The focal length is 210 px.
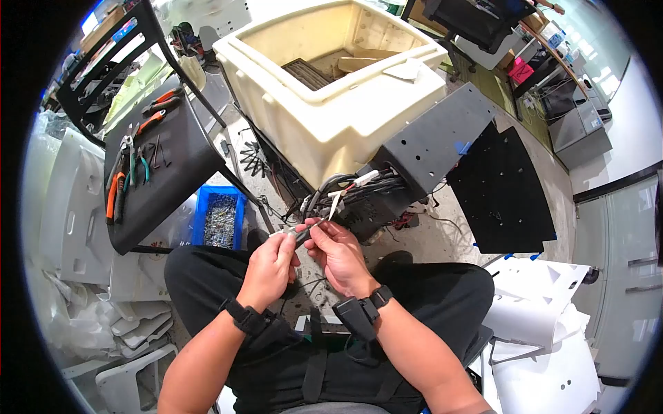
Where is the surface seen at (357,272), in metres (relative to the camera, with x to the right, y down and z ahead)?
(0.015, 0.078, 0.298)

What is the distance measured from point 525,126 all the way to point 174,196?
7.144 feet

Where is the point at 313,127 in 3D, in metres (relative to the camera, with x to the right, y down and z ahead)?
(-0.040, -0.110, 0.239)

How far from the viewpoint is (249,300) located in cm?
24.5

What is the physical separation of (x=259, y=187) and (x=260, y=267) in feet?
2.051

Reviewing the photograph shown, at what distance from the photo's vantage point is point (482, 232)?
20.81 inches

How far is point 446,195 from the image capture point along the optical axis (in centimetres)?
91.1

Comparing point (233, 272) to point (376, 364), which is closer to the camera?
point (376, 364)

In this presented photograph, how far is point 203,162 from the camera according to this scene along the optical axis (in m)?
0.363

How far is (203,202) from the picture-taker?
2.313 feet

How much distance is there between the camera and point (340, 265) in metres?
0.296

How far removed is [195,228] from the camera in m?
0.666

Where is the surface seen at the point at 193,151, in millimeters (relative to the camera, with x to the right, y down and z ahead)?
(-324, -141, 350)

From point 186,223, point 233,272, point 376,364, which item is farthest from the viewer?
point 186,223

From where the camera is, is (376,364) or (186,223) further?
(186,223)

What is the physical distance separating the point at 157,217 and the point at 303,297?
0.575 m

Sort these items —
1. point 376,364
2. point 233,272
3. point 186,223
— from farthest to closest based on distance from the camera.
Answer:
point 186,223, point 233,272, point 376,364

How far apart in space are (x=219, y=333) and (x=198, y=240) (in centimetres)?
63.8

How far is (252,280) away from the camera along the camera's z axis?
25.5 centimetres

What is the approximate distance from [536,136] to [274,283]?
2244mm

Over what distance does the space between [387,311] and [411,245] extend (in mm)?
605

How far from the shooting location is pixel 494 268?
81.4 cm
